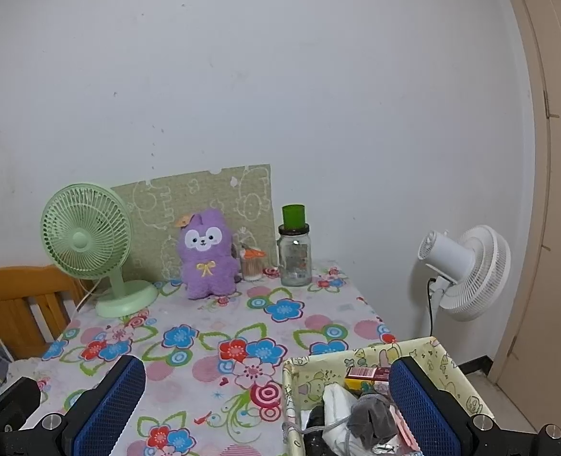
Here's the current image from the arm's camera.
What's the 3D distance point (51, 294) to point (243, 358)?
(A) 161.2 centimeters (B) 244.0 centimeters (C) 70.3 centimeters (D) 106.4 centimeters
C
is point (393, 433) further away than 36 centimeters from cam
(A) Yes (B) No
B
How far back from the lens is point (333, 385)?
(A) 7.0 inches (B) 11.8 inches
B
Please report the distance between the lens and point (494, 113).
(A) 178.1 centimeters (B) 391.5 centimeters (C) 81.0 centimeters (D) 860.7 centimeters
C
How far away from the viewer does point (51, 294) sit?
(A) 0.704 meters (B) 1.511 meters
A
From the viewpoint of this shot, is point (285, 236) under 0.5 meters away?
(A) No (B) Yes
A
